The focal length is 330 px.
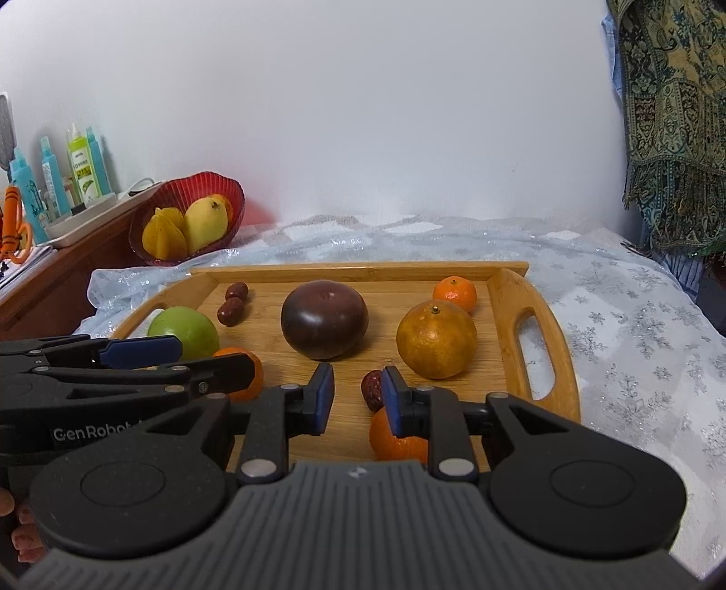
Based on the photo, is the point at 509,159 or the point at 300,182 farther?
the point at 300,182

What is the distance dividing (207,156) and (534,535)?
74.6 cm

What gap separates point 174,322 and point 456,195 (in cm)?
51.7

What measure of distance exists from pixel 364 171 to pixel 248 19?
1.256ft

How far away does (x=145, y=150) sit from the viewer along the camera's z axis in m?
0.626

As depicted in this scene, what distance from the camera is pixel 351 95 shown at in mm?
521

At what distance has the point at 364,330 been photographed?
0.250 m

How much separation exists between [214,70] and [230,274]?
454 mm

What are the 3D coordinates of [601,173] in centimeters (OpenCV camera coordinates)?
(45.9, -21.8, 49.3)

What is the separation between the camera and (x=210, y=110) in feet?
1.853

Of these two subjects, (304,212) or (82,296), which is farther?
(304,212)

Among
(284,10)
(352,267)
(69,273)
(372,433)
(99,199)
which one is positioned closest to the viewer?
(372,433)

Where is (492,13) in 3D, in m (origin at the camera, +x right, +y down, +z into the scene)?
(0.223, -0.461, 0.393)

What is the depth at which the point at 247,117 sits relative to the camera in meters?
0.566

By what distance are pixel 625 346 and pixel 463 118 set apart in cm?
44.9

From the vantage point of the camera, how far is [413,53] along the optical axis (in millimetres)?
464

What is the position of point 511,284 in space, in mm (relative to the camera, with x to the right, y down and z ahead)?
(133, -3, 274)

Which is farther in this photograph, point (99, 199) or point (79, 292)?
point (99, 199)

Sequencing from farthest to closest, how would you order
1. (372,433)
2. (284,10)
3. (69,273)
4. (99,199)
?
(99,199) > (284,10) > (69,273) > (372,433)

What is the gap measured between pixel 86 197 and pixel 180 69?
1.104ft

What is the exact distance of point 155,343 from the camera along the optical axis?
0.177 m

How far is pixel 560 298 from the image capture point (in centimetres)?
29.4

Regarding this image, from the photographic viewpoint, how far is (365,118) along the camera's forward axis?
1.773 feet
